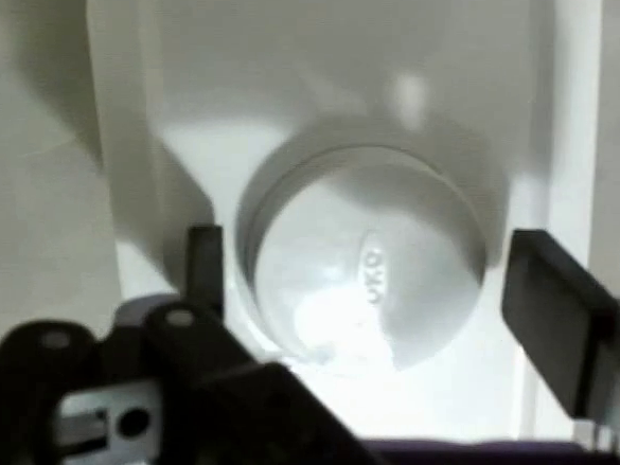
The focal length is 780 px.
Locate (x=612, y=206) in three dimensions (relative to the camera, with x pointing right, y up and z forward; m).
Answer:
(0.139, 0.013, 0.377)

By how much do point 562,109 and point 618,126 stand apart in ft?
0.662

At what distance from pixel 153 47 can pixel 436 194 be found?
0.068 metres

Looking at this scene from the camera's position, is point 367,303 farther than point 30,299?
No

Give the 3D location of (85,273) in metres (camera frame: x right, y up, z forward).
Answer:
(-0.100, -0.018, 0.339)

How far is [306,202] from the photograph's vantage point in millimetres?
165

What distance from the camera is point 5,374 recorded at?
0.343ft

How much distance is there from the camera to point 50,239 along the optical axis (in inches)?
13.00

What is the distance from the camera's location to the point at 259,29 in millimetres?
165

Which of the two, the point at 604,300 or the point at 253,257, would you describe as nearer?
the point at 604,300

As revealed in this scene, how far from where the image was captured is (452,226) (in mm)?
172

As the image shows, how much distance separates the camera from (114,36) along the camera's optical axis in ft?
0.522

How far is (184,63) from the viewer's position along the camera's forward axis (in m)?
0.165

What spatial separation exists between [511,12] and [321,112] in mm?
47

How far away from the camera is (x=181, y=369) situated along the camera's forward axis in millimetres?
109

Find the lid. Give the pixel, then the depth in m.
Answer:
(342,47), 0.170 m

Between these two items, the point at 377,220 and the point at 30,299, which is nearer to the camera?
the point at 377,220

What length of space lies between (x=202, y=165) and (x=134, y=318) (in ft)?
0.162

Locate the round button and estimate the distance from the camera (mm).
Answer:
(368, 264), 170 mm
